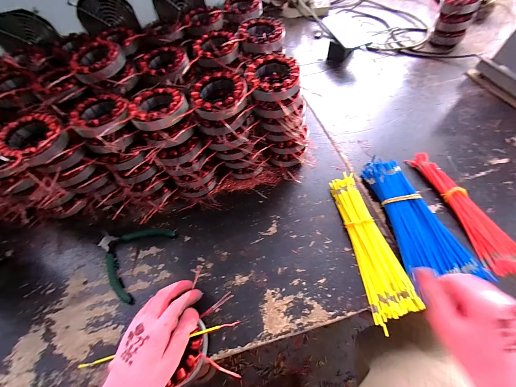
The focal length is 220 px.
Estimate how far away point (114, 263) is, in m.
0.405
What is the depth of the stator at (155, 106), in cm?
34.6
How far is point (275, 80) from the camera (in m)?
0.335
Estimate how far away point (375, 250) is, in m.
0.366
